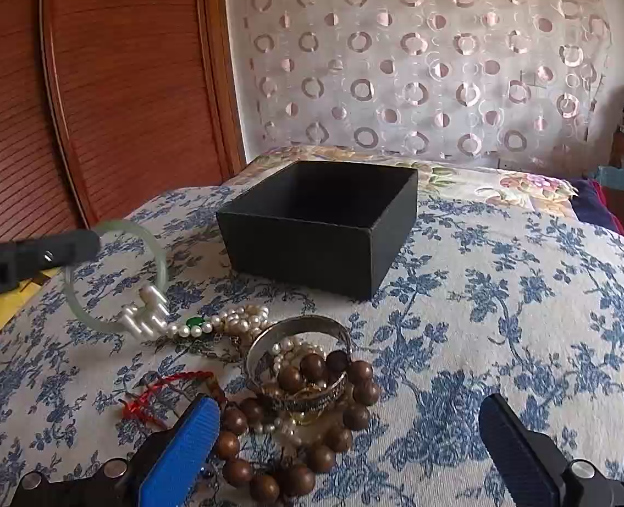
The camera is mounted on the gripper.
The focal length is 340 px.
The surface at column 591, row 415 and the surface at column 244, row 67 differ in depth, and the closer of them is the surface at column 591, row 415.
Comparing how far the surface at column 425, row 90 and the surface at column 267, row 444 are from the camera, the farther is the surface at column 425, row 90.
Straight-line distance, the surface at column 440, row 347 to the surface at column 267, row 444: 0.12 m.
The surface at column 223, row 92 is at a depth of 1.34 m.
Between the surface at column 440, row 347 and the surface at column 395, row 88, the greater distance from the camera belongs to the surface at column 395, row 88.
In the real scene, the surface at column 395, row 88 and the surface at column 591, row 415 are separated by 2.09 m, point to point.
